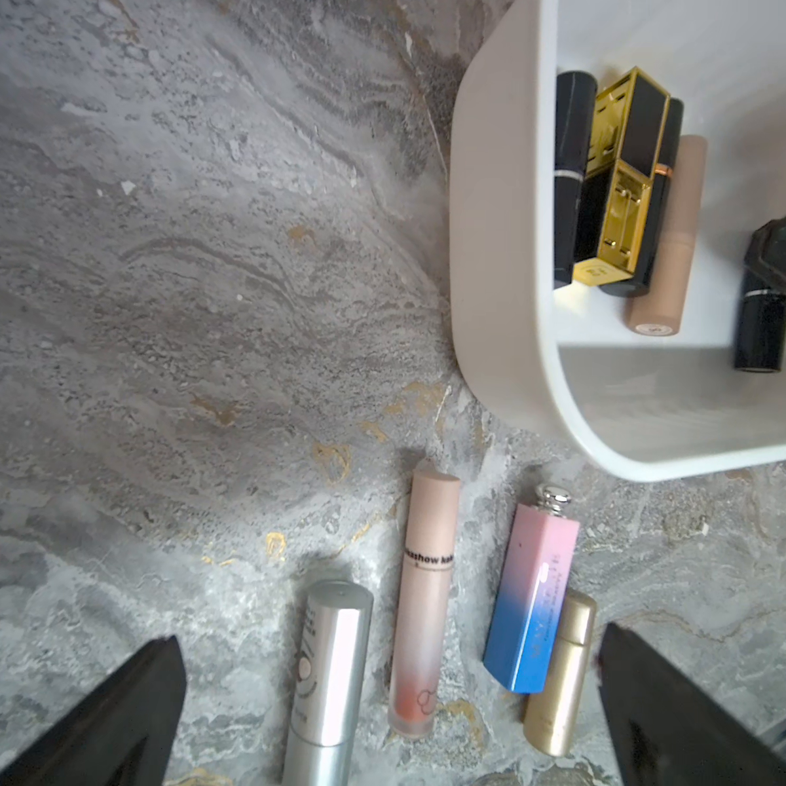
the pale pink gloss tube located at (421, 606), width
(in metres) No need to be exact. About 0.02 m.
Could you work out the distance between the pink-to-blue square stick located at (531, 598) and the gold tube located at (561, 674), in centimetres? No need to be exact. About 4 cm.
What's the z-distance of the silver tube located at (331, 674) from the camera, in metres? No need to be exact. About 0.14 m.
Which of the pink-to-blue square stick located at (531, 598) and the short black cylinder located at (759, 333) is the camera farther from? The short black cylinder.
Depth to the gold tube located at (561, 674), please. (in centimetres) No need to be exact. About 19 cm.
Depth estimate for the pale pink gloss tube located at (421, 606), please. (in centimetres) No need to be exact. About 16 cm.
